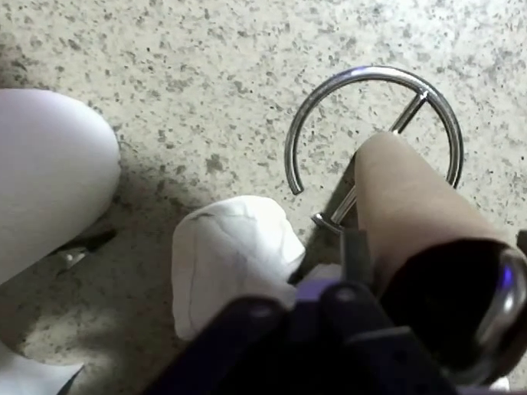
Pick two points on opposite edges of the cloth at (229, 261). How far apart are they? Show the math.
Actual size ≈ 9.9 cm
Endpoints: (171, 281), (298, 239)
Size in the image = √((298 - 171)² + (281 - 239)²) = 134 px
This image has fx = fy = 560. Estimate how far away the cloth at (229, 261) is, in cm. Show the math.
Distance = focal length × actual size / size in the image = 560 × 9.9 / 134 = 41.4 cm
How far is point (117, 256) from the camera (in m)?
0.440
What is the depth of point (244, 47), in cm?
40.7
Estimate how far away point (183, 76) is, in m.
0.411
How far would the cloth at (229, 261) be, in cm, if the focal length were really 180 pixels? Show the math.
Distance = focal length × actual size / size in the image = 180 × 9.9 / 134 = 13.3 cm
